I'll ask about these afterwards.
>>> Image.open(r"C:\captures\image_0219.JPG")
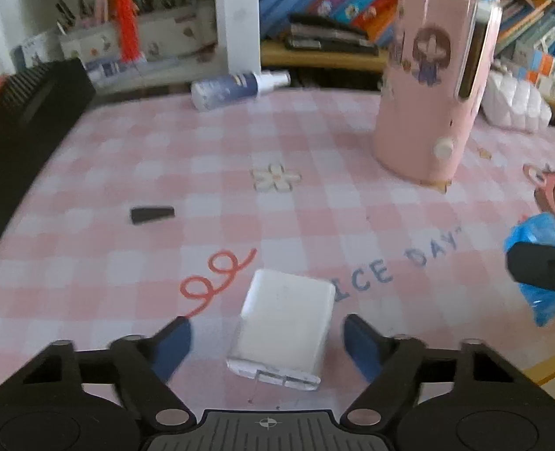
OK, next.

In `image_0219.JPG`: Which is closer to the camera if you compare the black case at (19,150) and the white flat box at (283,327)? the white flat box
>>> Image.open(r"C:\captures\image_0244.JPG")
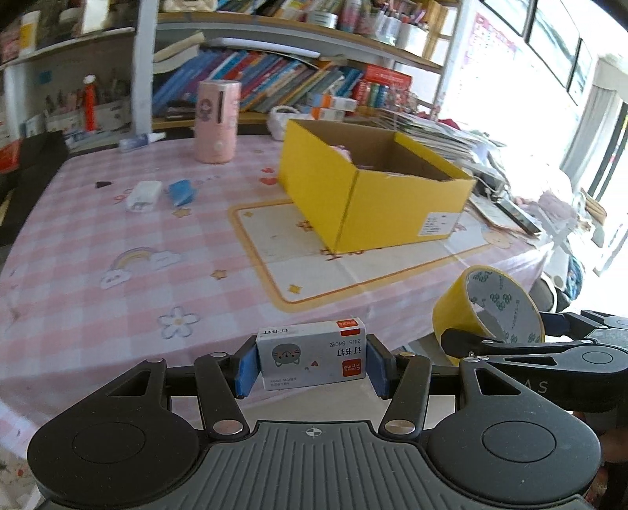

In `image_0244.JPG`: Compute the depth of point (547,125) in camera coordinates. 1768 millimeters
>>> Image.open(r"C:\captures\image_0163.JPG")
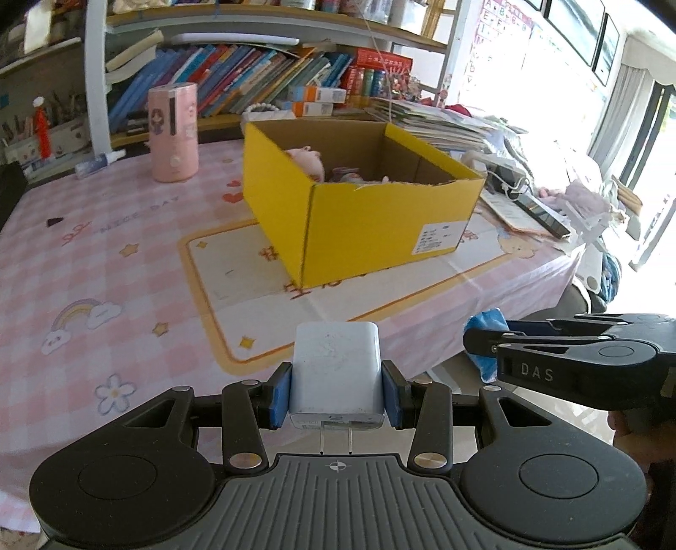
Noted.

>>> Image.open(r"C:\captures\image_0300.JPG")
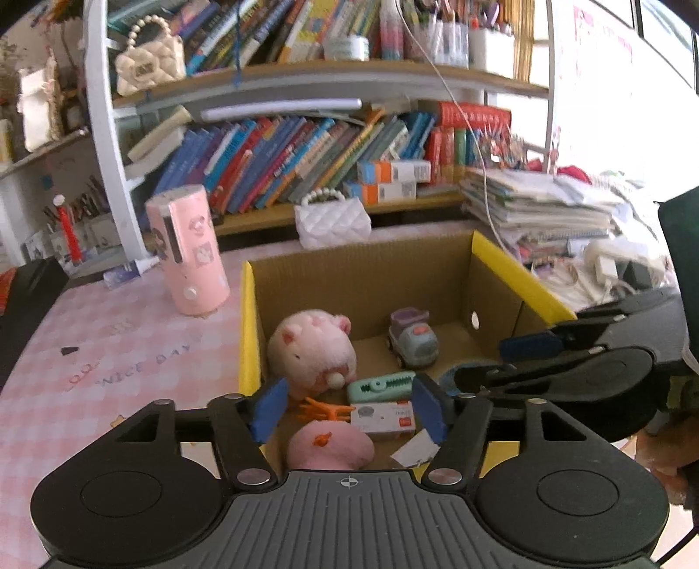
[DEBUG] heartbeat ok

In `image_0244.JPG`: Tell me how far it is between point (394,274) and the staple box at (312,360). 263 millimeters
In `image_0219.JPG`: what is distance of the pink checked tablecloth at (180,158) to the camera 281 millimeters
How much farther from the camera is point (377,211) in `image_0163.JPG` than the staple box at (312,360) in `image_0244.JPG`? 163 millimeters
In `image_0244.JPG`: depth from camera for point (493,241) 518 millimeters
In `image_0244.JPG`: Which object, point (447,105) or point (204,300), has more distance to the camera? point (447,105)
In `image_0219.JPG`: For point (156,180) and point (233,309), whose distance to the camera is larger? point (156,180)
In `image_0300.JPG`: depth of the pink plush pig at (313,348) 235 millimeters
